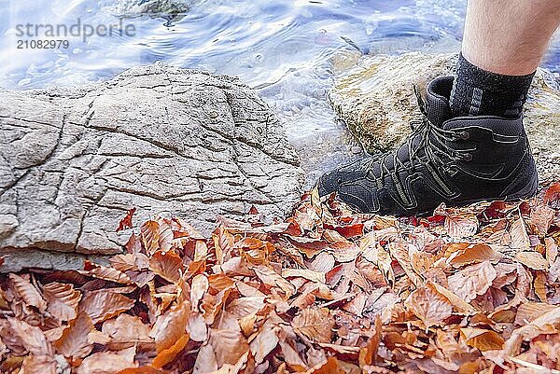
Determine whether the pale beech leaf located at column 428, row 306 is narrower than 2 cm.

no

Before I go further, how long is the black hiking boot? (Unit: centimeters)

30.9

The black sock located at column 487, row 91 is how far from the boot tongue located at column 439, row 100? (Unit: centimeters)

7.8

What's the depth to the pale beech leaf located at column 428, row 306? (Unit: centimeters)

97.2

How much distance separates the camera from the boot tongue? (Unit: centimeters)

123.2

